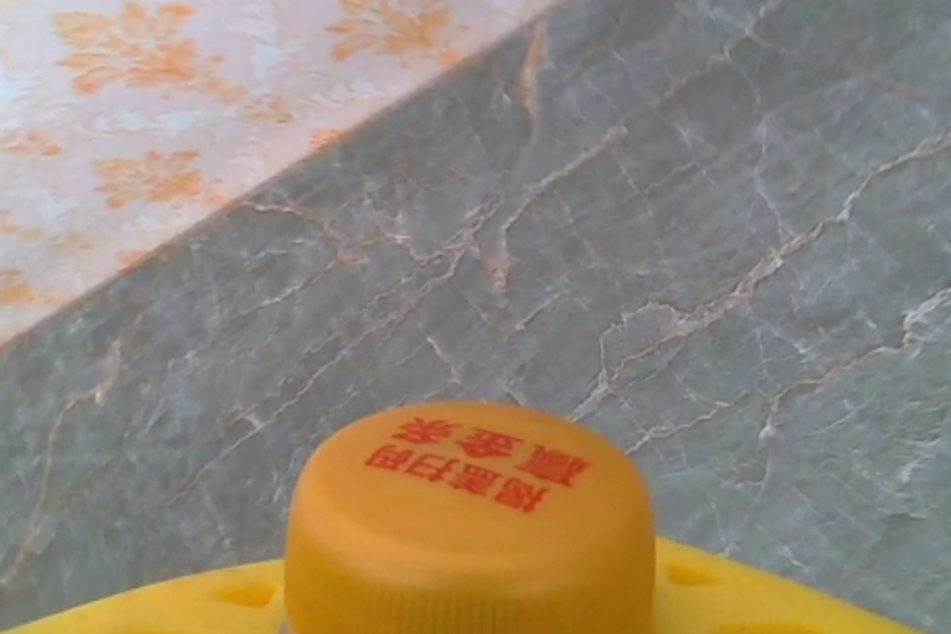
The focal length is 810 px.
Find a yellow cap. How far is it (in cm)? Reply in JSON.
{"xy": [469, 574], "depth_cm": 5.9}
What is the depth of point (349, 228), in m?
0.347
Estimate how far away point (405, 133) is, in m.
0.338
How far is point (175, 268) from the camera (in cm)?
40.5
